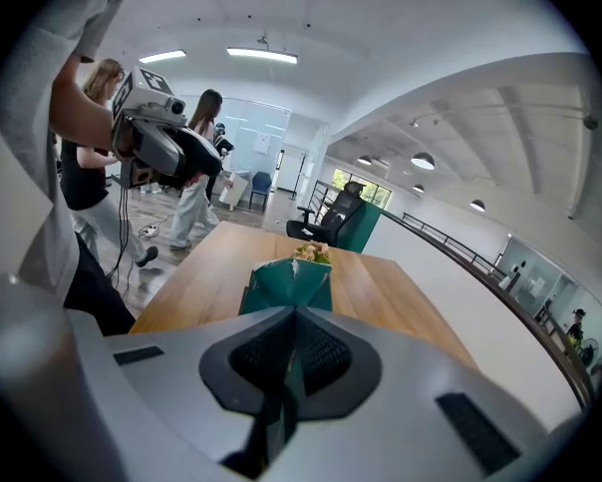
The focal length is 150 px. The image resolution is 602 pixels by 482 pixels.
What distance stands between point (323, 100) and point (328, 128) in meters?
0.693

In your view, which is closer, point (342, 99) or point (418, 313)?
point (418, 313)

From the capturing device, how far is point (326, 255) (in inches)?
16.09

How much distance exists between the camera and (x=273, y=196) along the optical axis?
4901mm

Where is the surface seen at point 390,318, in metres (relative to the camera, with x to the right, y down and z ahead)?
(0.297, 0.263, 0.435)

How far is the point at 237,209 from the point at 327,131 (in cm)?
279.4

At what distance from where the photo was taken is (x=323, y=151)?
3326 mm

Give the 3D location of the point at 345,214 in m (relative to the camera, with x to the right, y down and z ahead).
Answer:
(0.489, -0.294, 1.600)

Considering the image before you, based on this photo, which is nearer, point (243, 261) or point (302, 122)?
point (243, 261)

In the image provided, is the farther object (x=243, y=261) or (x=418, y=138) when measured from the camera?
(x=418, y=138)

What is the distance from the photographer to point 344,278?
1.858 feet

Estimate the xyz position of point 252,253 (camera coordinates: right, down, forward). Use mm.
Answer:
(-174, 48, 526)

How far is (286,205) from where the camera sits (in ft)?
14.273

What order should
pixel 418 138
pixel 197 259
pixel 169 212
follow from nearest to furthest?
pixel 197 259
pixel 169 212
pixel 418 138

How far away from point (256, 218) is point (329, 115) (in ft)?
9.695

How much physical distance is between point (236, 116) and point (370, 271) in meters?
4.131

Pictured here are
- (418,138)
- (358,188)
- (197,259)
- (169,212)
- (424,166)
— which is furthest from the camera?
(418,138)

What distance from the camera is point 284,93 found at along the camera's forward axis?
8.338ft

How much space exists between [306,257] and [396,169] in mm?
7060

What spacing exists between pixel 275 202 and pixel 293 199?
118.2 cm

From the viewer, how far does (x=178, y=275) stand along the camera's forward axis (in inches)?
13.01

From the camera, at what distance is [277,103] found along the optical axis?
8.723 feet

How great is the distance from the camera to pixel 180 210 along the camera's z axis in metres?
1.307
